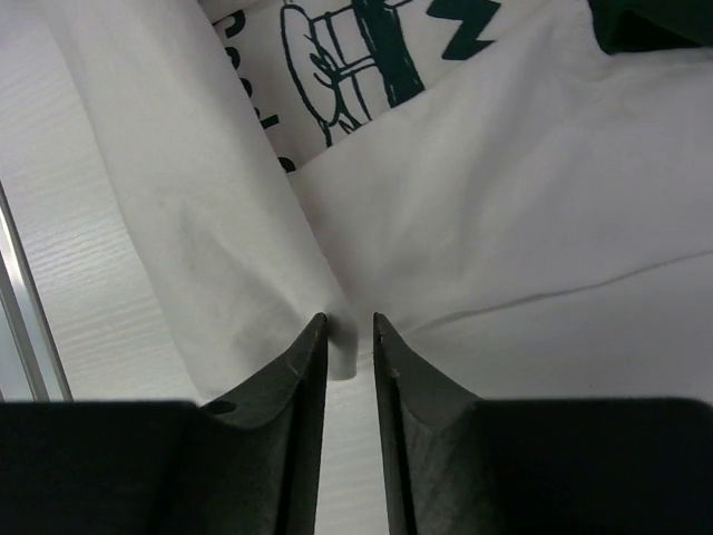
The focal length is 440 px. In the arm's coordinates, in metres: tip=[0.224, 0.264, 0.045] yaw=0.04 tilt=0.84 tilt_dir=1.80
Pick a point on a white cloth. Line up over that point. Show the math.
White cloth: at (501, 223)
Spot straight below the gripper: (356, 323)
Offset right in the image: about 0.054 m
Offset up in the image: about 0.037 m
Image right, in the arm's axes = (cos(yaw), sin(yaw)) = (cos(0.04), sin(0.04)) = (0.999, 0.040)
Image up, in the arm's axes = (-sin(yaw), cos(yaw)) = (-0.040, 0.999)
Move = offset right * image right + offset up * image up = 0.054 * (0.999, 0.040) + 0.037 * (-0.040, 0.999) = (0.052, 0.039) m
Goal = tip + move = (0.224, 0.264) + (0.052, 0.039) = (0.276, 0.303) m
Distance to move = sqrt(0.052^2 + 0.039^2) = 0.065 m
Lined up already (within 0.02 m)? 0.065 >= 0.02, so no
